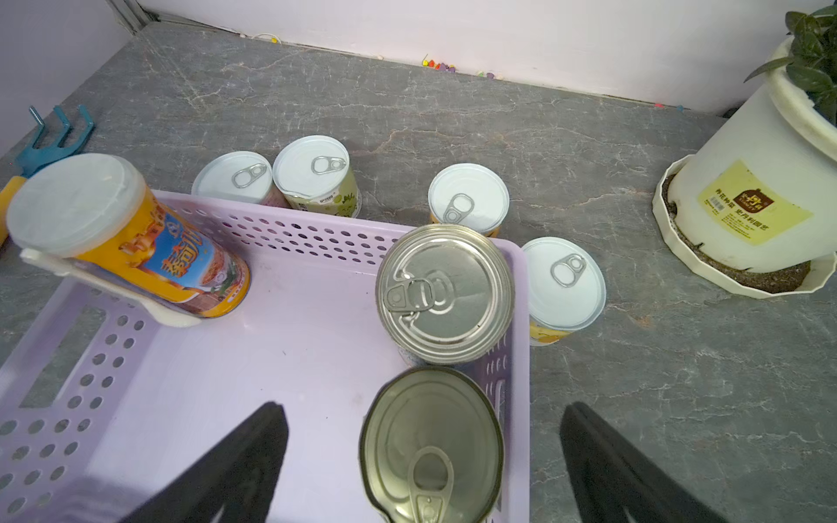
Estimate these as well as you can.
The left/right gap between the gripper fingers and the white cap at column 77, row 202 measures 19.9 cm to the left.
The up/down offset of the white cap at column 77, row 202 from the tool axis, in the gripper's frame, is 3.7 cm up.
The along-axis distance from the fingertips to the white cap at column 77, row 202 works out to 9.8 cm.
